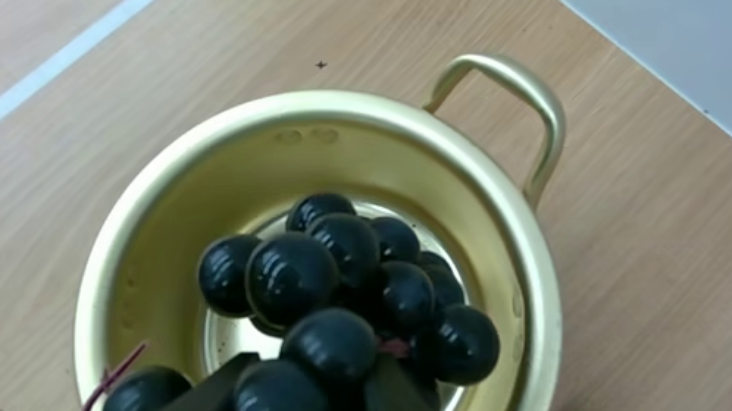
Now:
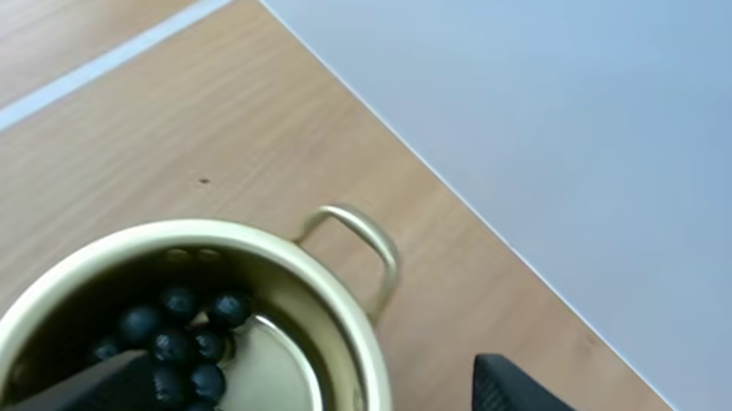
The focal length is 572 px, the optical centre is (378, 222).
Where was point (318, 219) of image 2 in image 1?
[454, 76]
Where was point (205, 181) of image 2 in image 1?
[322, 65]
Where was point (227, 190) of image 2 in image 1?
[347, 72]
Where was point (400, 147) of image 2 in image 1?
[552, 2]
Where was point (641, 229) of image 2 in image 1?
out of view
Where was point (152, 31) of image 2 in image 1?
out of view
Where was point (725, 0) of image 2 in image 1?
out of view
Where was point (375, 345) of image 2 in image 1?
[537, 231]
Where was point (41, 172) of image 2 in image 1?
[154, 72]
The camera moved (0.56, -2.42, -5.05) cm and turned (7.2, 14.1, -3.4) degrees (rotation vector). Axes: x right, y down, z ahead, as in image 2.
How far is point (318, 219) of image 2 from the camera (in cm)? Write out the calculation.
Same point in image 1: (454, 76)
Lens distortion: small
Without the rotation = (454, 76) rotated by (-7.2, -14.1, 3.4) degrees = (318, 152)
Parallax in y = 152 − 219 = -67 px
Pixels from centre = 152 − 222 = -70 px
Depth = (focal length × move down − pixels from centre × move ahead) ÷ parallax = (572 × (-2.42) − (-70) × (-5.05)) ÷ (-67) = (-1384.24 − 353.5) ÷ (-67) = -1737.74 ÷ (-67) = 25.9 cm
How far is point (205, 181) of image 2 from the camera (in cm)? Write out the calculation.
Same point in image 1: (322, 65)
Lens distortion: small
Without the rotation = (322, 65) rotated by (-7.2, -14.1, 3.4) degrees = (185, 127)
Parallax in y = 127 − 181 = -54 px
Pixels from centre = 127 − 222 = -95 px
Depth = (focal length × move down − pixels from centre × move ahead) ÷ parallax = (572 × (-2.42) − (-95) × (-5.05)) ÷ (-54) = (-1384.24 − 479.75) ÷ (-54) = -1863.99 ÷ (-54) = 34.5 cm
